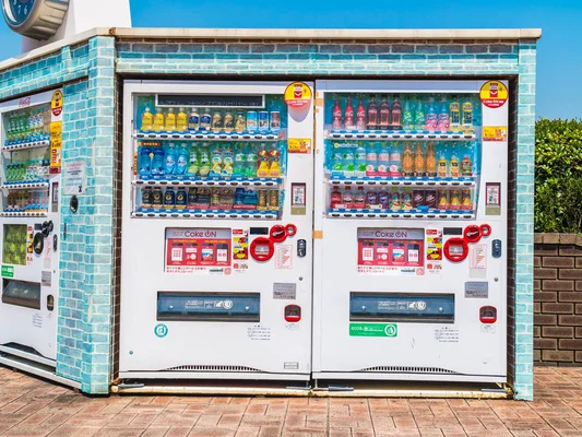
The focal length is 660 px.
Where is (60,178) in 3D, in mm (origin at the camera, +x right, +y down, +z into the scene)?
(-2250, -389, 6524)

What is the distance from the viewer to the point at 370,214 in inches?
241

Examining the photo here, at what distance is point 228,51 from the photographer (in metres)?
6.19

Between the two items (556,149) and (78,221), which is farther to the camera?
(556,149)

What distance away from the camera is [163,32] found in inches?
242

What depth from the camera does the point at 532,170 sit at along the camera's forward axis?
5.94 m

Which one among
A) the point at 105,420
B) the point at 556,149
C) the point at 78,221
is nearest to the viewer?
the point at 105,420

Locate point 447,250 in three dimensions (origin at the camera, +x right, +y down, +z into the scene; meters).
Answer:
(1.44, 0.30, 6.11)

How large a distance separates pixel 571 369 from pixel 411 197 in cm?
278

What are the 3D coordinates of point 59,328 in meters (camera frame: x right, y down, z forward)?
(-2.25, 1.07, 6.49)

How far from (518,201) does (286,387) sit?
2707 millimetres

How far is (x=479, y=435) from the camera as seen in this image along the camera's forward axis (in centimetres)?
495

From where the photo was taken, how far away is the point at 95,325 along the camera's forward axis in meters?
6.06

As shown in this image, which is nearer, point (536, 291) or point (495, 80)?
point (495, 80)

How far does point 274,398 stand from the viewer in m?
6.01

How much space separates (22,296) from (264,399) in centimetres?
295

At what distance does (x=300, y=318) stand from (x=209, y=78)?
7.93 feet

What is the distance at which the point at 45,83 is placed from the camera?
6.76 metres

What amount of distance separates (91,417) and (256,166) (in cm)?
264

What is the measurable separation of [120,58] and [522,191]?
389 centimetres

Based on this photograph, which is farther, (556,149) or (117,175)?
(556,149)

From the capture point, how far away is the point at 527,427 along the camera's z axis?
5132mm

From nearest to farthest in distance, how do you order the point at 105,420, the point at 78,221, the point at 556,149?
the point at 105,420 < the point at 78,221 < the point at 556,149
